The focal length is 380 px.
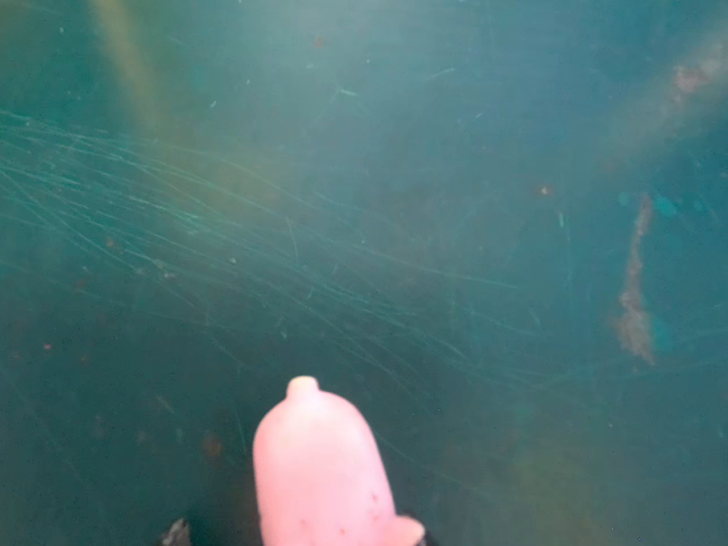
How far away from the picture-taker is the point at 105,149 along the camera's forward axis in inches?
4.38

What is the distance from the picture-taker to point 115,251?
0.335ft

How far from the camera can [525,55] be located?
0.167 meters

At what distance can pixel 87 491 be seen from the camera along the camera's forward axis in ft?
0.266

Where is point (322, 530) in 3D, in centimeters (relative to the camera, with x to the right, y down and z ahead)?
(-0.8, 4.7, 7.1)

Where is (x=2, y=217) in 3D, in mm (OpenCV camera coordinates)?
(-106, -16, 97)

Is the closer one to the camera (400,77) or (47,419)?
(47,419)

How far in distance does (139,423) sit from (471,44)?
0.168m

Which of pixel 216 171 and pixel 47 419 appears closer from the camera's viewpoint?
pixel 47 419

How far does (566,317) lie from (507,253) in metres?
0.025

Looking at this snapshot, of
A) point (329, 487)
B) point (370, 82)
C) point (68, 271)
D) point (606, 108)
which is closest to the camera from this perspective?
point (329, 487)

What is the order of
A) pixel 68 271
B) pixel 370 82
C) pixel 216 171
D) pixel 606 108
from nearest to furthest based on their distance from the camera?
pixel 68 271 → pixel 216 171 → pixel 370 82 → pixel 606 108

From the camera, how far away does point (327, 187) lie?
4.99 inches

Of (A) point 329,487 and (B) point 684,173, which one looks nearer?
(A) point 329,487

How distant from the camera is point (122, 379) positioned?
0.300 feet

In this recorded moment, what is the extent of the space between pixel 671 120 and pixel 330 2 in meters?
0.134

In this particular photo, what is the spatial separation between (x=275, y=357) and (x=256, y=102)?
0.082 meters

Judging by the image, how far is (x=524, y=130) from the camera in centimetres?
15.4

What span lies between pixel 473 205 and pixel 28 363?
0.464ft

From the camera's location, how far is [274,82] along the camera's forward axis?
0.135m

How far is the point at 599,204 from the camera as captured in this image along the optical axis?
0.151 metres

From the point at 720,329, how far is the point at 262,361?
147 millimetres

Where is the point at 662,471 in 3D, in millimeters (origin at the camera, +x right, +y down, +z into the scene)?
(84, 54, 124)
